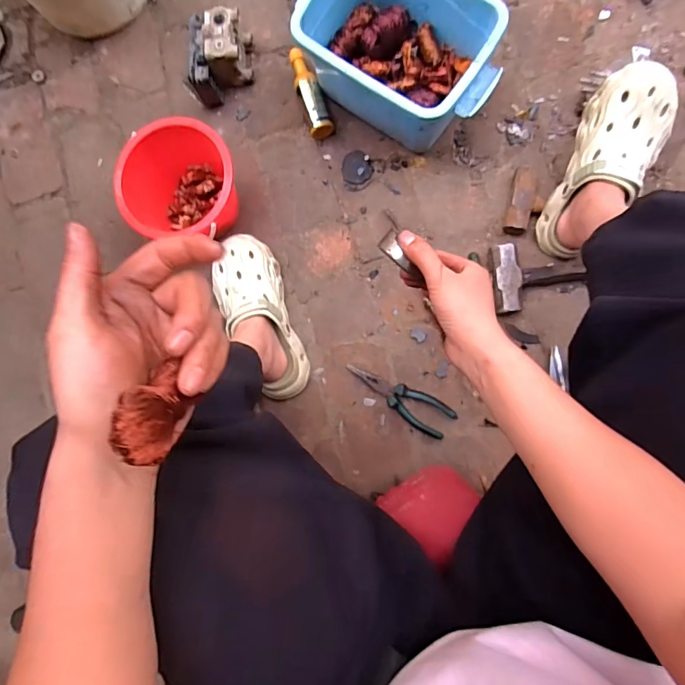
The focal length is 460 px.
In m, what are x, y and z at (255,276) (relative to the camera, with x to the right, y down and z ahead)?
(-0.134, -0.101, 0.702)

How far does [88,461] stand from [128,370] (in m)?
0.049

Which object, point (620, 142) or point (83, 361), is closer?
point (83, 361)

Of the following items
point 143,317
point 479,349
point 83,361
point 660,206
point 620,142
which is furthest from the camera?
point 620,142

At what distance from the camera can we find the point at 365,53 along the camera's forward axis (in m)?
0.685

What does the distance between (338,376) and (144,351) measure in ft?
1.677

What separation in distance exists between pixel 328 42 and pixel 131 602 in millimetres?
742

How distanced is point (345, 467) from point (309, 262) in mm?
347

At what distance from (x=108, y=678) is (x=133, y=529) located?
3.13 inches

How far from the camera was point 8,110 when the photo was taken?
2.654ft

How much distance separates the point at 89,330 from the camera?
225 mm

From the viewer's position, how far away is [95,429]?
0.230 m

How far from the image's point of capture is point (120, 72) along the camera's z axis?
79.9 cm

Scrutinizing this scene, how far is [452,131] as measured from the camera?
74.6cm

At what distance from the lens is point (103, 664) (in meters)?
0.247

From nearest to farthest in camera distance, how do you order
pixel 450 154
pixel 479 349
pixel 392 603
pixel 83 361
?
pixel 83 361 < pixel 479 349 < pixel 392 603 < pixel 450 154

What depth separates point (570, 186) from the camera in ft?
2.063

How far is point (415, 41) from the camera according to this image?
68.7 centimetres

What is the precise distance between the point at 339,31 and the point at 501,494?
68.0 centimetres

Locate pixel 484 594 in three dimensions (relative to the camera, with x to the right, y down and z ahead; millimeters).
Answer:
(135, 240, 434)

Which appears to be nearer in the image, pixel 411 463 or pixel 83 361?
pixel 83 361

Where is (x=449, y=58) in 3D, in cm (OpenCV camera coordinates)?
(16.3, -43.5, 69.9)

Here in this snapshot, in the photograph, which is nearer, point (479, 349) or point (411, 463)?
point (479, 349)
